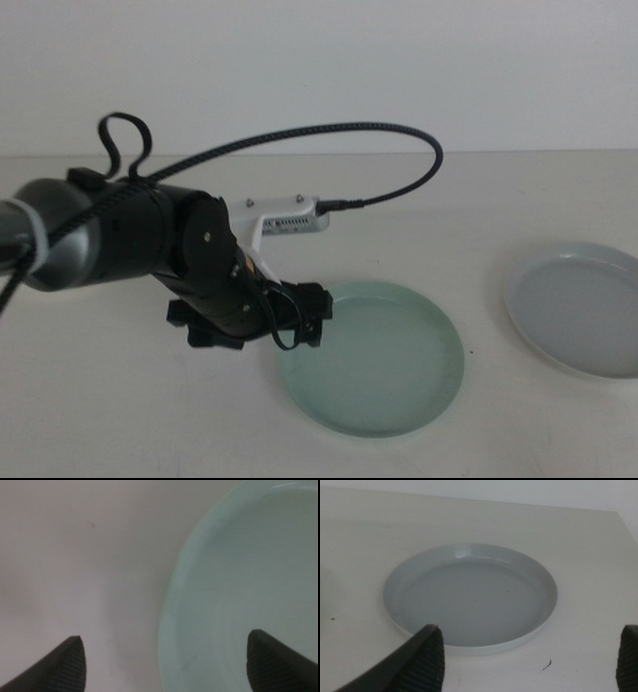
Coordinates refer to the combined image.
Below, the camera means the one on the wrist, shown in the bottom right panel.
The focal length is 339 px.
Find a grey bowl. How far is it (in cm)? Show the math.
Location: (470, 595)
Edges: (384, 584), (555, 606)
Size in the image = √((555 − 384)² + (606 − 584)²) = 172 px
Real size ≈ 19.0 cm
Depth = focal length × real size / size in the image = 339 × 19.0 / 172 = 37.4 cm
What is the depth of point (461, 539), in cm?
51.2
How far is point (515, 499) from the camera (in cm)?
64.4
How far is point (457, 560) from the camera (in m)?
0.451
